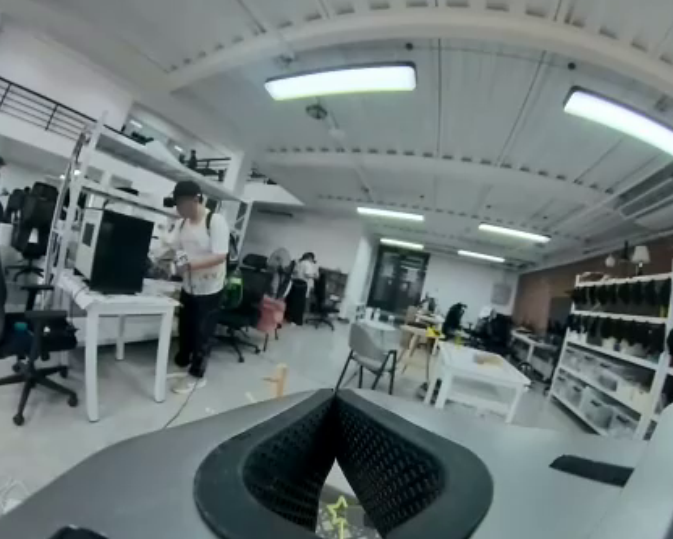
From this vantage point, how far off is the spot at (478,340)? Maybe 482.6cm.
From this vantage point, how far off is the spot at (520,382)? Maybe 129.7cm.
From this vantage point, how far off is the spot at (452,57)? Maybe 136.7cm.
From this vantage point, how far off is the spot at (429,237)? Maybe 491.8cm.
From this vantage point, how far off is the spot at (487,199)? Maybe 346.3cm.
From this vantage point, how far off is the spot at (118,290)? Maybe 114.5cm.
